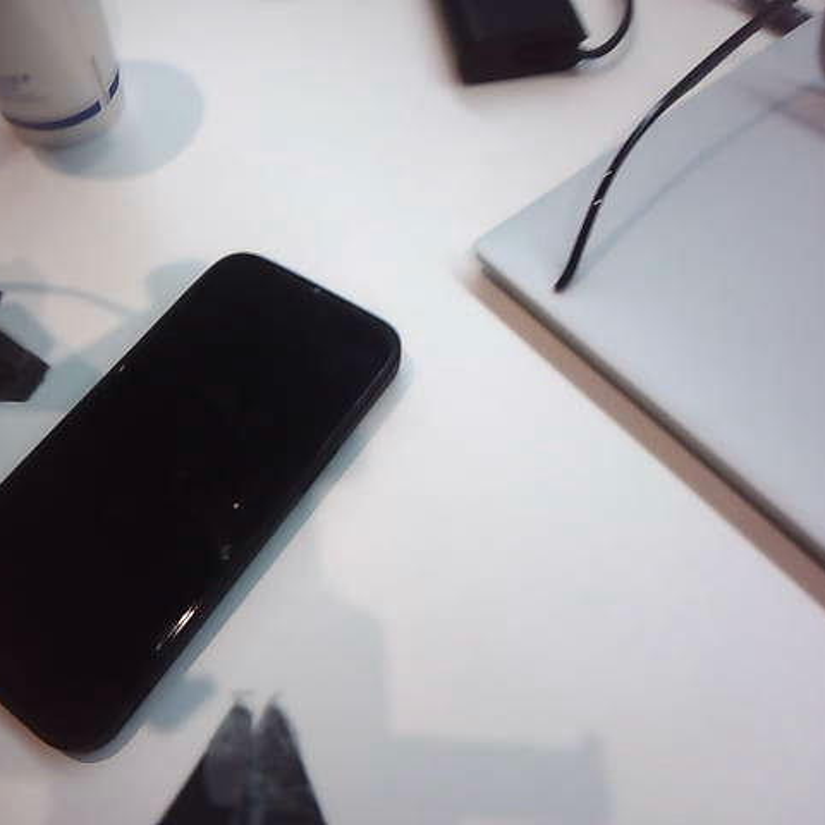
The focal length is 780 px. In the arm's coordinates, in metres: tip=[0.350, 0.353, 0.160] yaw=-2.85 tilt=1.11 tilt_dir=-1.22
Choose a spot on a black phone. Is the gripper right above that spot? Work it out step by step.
Black phone: at (91, 566)
Going straight down, the gripper lands at: (350, 811)
Offset right in the picture ≈ -0.077 m
Offset up in the picture ≈ 0.063 m
Picture right, in the arm's axes = (cos(yaw), sin(yaw)) = (cos(-2.85), sin(-2.85)) = (-0.958, -0.287)
Picture up, in the arm's axes = (-sin(yaw), cos(yaw)) = (0.287, -0.958)
Move = offset right · picture right + offset up · picture up = -0.077 · (-0.958, -0.287) + 0.063 · (0.287, -0.958) = (0.092, -0.038) m
New position = tip + move = (0.350, 0.353) + (0.092, -0.038) = (0.442, 0.315) m
Distance to move = √(0.092² + (-0.038)²) = 0.100 m
Lined up (within 0.02 m)? 0.100 ≥ 0.02, so no
